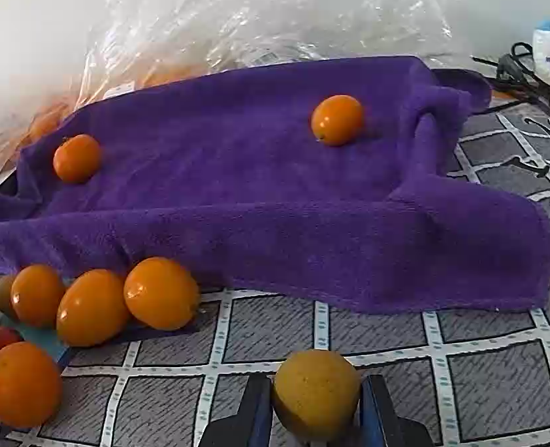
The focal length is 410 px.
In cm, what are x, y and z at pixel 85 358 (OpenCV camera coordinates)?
(-9.1, 6.0, 17.2)

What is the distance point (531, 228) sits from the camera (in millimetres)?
133

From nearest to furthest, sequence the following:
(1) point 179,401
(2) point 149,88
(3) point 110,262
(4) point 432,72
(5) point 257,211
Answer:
(1) point 179,401
(5) point 257,211
(3) point 110,262
(4) point 432,72
(2) point 149,88

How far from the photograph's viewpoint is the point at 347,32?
379 mm

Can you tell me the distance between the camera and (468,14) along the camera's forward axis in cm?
40.5

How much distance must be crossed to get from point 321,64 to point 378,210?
208 mm

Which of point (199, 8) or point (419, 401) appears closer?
point (419, 401)

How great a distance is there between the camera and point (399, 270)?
5.78 inches

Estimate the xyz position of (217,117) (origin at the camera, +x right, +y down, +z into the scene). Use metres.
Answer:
(-0.051, -0.092, 0.345)

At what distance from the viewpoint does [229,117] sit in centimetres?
33.9

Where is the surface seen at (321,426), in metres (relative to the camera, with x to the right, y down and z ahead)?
(0.012, 0.055, 0.101)

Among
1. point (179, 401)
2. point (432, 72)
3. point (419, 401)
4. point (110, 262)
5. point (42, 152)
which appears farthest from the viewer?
point (42, 152)

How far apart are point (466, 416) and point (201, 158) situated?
23.5cm

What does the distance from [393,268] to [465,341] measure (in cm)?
3.8

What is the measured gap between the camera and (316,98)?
1.041 ft

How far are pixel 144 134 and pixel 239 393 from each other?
28.4cm

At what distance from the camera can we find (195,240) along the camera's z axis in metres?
0.177

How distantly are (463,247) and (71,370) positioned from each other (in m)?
0.179

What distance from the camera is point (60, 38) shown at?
479mm

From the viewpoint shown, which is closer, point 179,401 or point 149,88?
point 179,401

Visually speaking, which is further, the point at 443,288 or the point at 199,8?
the point at 199,8

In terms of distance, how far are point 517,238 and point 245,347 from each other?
0.114 metres

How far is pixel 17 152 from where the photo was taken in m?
0.420
